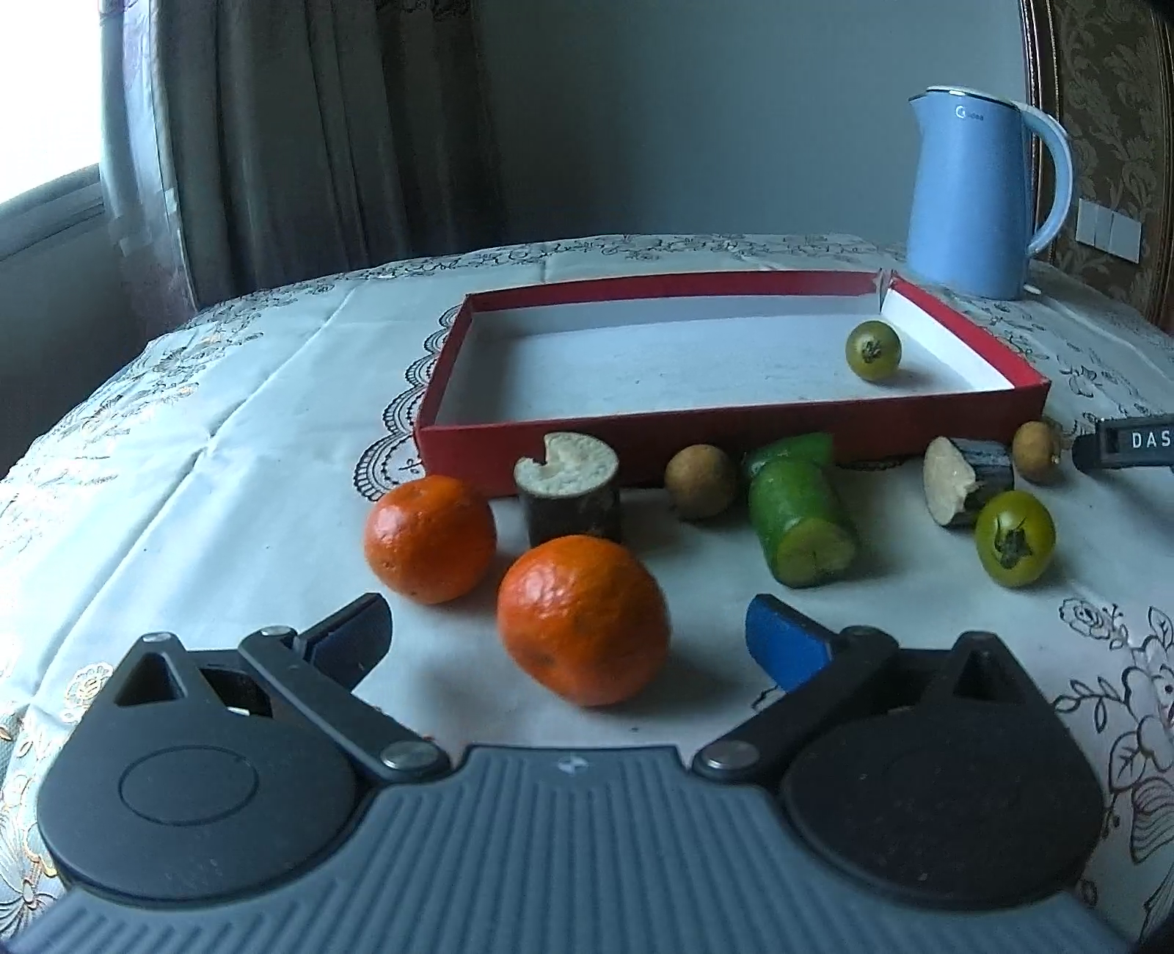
In reality, the orange near (x=580, y=607) is 4.4 centimetres wide.
The brown round fruit near (x=703, y=475) measures 2.6 centimetres across.
Between the red box near (x=654, y=365) and the orange near (x=580, y=607), the nearer to the camera turns out to be the orange.
